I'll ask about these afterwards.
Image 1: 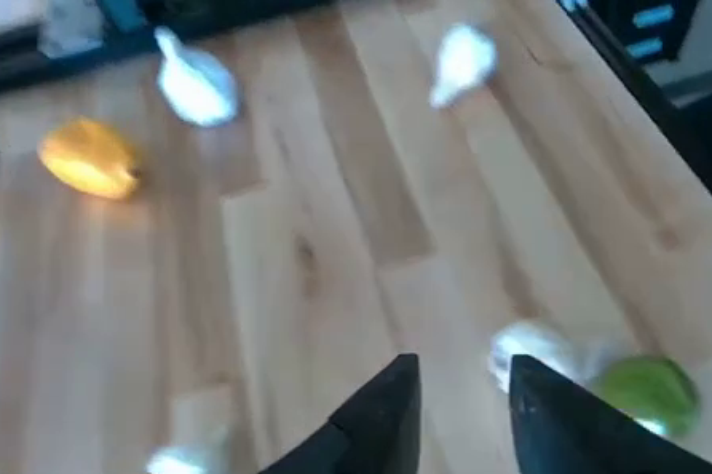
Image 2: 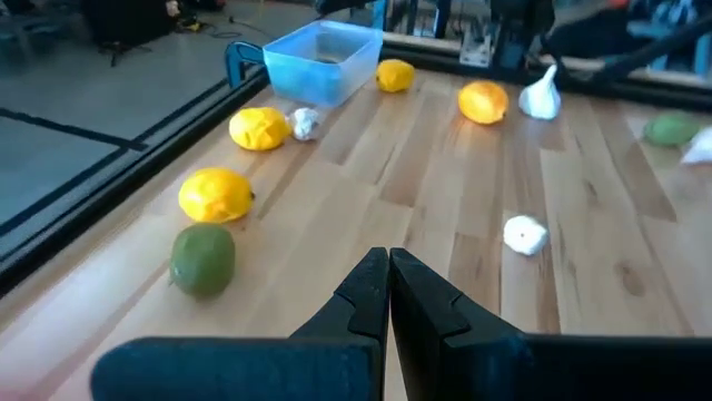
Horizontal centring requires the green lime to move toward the right.
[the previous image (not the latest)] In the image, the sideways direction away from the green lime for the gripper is left.
